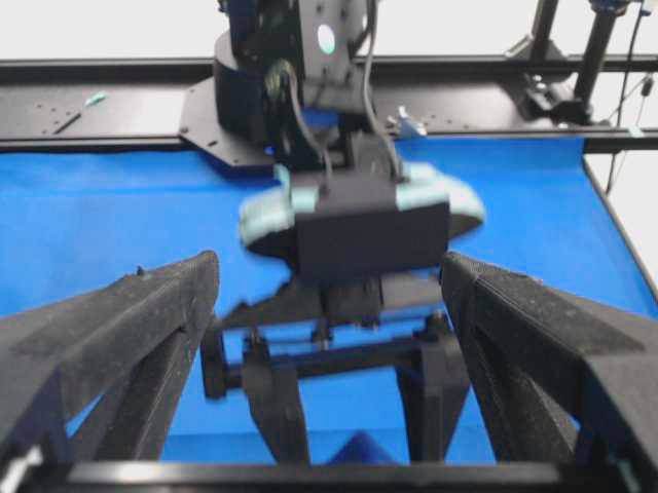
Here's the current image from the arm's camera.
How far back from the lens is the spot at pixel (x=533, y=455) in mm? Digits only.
121
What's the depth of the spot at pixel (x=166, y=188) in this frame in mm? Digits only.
628
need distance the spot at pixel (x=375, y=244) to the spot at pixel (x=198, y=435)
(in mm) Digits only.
253
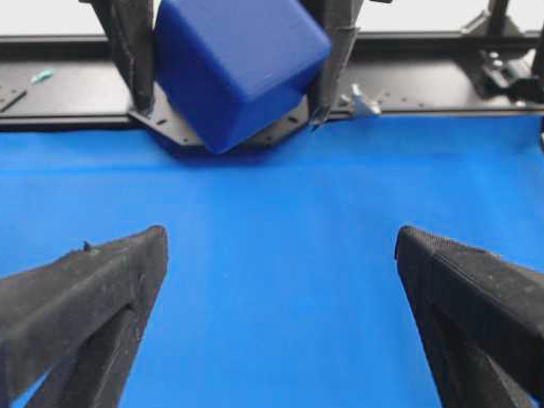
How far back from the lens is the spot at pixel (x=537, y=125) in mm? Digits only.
669
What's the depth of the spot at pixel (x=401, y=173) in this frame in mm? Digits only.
633
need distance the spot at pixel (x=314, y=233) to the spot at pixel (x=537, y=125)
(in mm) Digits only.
268
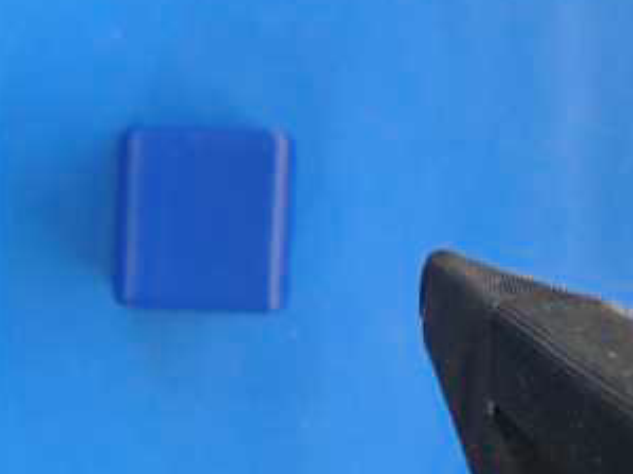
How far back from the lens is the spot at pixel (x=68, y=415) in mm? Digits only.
321
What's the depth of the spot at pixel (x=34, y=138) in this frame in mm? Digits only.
316
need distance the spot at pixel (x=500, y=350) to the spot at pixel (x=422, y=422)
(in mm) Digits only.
203
